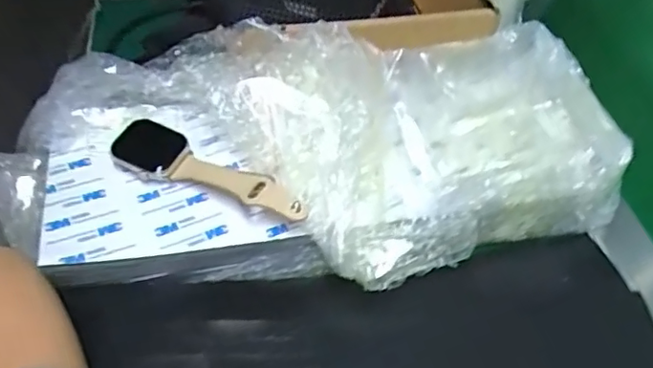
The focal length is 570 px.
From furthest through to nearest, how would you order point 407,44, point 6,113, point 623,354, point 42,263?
point 6,113
point 407,44
point 623,354
point 42,263

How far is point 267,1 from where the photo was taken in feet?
1.244

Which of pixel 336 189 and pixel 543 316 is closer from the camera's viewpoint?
pixel 336 189

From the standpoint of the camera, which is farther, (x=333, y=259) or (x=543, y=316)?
(x=543, y=316)

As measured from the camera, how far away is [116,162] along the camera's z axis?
0.346m

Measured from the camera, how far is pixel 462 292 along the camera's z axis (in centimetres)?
35.3

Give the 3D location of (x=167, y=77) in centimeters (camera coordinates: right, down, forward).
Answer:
(-10.0, -6.7, 36.2)

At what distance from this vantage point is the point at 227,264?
0.332 m

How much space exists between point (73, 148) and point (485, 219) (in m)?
0.255

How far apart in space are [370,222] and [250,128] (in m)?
0.094

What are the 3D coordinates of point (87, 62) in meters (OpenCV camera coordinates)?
(-0.155, -0.079, 0.376)

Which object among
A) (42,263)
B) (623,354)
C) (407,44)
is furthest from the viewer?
(407,44)

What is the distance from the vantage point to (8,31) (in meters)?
0.469

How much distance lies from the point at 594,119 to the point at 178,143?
25.7 cm

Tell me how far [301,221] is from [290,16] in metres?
0.148

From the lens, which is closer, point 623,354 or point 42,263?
point 42,263

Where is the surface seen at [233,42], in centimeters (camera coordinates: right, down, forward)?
(-5.9, -9.1, 36.9)

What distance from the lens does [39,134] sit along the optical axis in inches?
13.85

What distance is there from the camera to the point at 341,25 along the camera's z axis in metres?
0.369

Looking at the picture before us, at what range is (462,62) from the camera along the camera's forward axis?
0.400 metres

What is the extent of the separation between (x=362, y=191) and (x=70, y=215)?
16.6 centimetres

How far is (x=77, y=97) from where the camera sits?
36.8 centimetres

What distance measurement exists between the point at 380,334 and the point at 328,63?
0.569 feet
